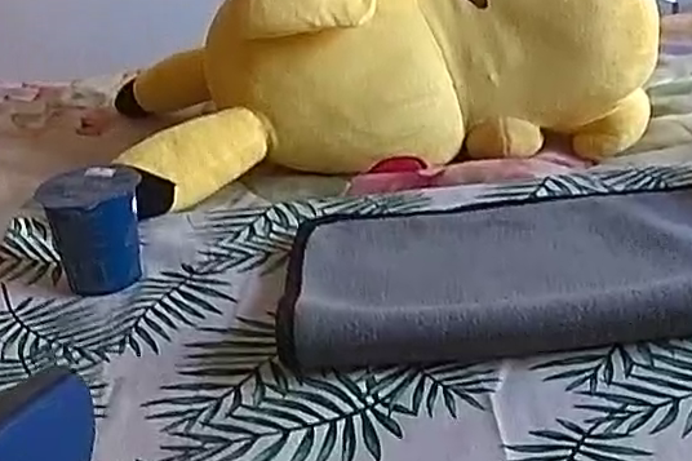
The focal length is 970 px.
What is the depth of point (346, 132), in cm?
74.7
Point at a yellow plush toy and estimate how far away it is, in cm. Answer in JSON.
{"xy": [373, 30], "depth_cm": 74.7}
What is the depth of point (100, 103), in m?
0.98
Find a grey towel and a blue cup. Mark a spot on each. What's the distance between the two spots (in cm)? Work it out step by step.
Grey towel: at (502, 280), depth ≈ 53.5 cm
Blue cup: at (87, 204), depth ≈ 54.8 cm
Gap in the image plane ≈ 24.6 cm
Depth gap = 54.8 − 53.5 = 1.3 cm
Straight-line distance = √(gap in the image plane² + depth gap²) = √(24.6² + 1.3²) = 24.6 cm
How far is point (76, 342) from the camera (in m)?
0.52
